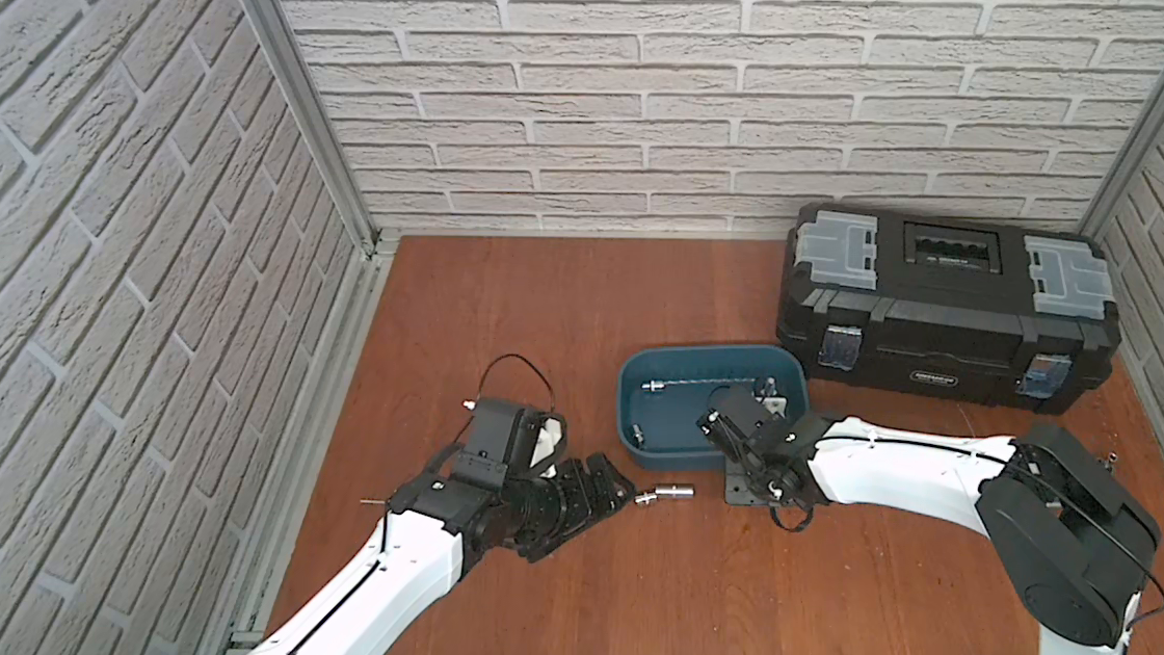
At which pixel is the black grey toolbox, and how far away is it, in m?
(1031, 302), 0.918 m
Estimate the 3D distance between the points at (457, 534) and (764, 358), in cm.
52.1
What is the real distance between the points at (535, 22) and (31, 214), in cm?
58.0
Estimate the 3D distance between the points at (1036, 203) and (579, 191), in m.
0.739
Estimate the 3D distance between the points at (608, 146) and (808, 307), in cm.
41.9
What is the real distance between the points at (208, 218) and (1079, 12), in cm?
109.4
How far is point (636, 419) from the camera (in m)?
1.006
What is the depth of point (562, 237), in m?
1.239
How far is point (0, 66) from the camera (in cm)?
58.9
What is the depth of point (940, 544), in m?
0.912
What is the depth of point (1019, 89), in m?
1.059
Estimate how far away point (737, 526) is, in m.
0.923
